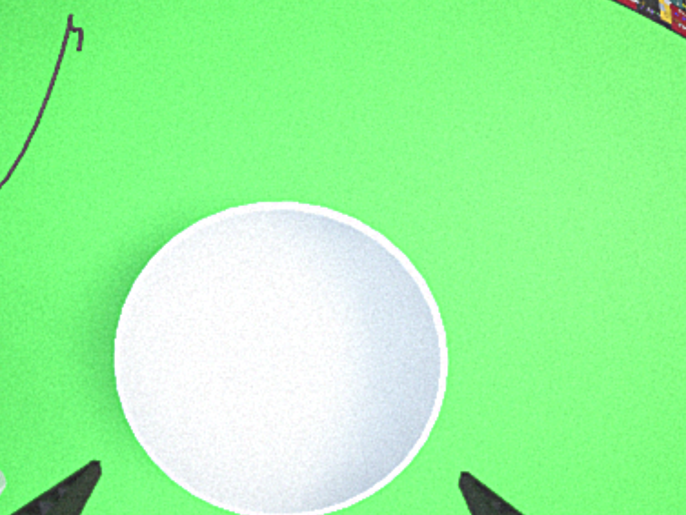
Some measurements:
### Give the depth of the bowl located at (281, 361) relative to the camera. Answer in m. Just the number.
0.243

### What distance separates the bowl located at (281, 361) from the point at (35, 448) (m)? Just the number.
0.179

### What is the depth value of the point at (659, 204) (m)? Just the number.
0.264

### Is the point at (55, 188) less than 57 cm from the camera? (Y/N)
Y

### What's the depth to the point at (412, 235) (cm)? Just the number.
24.9

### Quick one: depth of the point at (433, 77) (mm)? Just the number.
243

